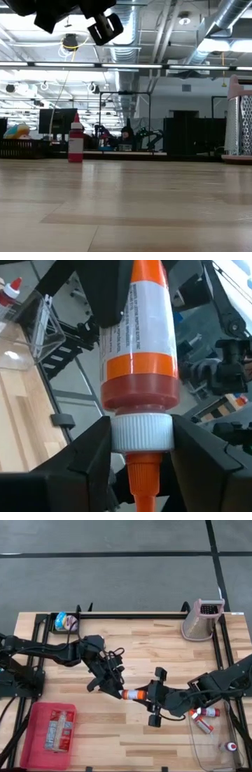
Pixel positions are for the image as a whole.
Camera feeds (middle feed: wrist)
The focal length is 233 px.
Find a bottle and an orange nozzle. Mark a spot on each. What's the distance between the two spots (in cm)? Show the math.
Bottle: at (137, 333), depth ≈ 10.0 cm
Orange nozzle: at (142, 477), depth ≈ 9.1 cm
Gap in the image plane ≈ 5.9 cm
Depth gap = 10.0 - 9.1 = 0.9 cm
Distance = √(gap in the image plane² + depth gap²) = √(5.9² + 0.9²) = 6.0 cm
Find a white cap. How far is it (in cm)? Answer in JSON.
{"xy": [140, 432], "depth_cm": 9.0}
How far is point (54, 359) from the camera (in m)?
0.758
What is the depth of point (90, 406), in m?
2.310
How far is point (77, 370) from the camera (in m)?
2.570
